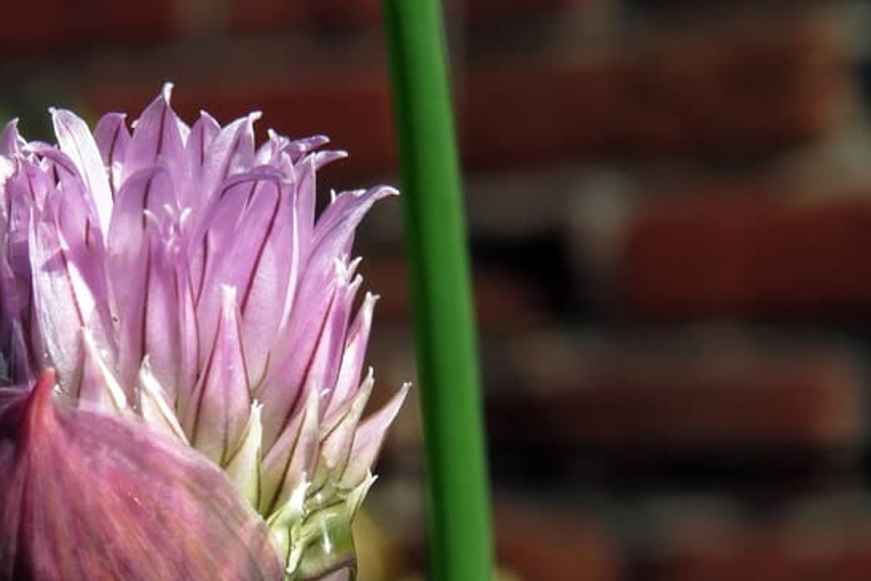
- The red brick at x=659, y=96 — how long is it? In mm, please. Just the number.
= 190
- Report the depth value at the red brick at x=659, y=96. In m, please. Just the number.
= 1.417
